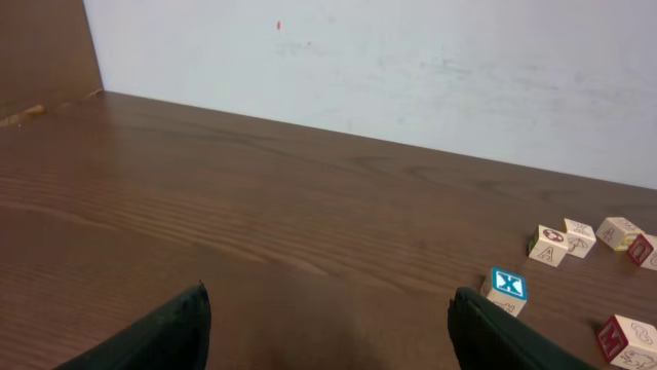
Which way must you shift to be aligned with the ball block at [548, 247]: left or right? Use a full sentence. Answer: With the gripper as reference, the ball block at [548, 247] sits to the right.
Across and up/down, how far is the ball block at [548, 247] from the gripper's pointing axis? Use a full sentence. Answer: To line the gripper up with the ball block at [548, 247] in its own frame, it should move 9.4 inches to the right and 5.8 inches down.
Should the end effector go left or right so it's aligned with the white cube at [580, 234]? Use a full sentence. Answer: The side of the gripper that the white cube at [580, 234] is on is the right.
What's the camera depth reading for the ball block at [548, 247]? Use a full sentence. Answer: The camera sees the ball block at [548, 247] at a depth of 14.3 inches.
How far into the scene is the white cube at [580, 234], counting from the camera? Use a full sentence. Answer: From the lens, the white cube at [580, 234] is about 14.9 inches away.
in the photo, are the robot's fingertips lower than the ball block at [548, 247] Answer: Yes.
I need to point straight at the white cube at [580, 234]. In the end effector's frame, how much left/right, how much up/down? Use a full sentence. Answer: The sideways and vertical offset from the gripper's axis to the white cube at [580, 234] is 11.3 inches to the right and 5.7 inches down.
